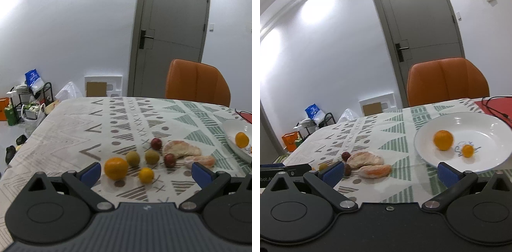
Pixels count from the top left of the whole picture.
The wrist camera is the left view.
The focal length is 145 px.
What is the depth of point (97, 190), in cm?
19.7
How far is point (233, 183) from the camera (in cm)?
8.1
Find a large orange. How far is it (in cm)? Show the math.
Position in the image: (116, 168)
Edge pixels: (104, 163), (126, 173)
Size in the image = √((126 - 104)² + (173 - 163)²) = 24 px
True size ≈ 3.8 cm
Distance from the camera = focal length · true size / size in the image = 145 · 3.8 / 24 = 23.0 cm
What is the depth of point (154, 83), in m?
1.705
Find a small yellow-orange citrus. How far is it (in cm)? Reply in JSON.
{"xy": [146, 175], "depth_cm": 21.7}
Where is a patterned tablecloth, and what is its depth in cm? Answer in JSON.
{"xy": [71, 132], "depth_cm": 30.8}
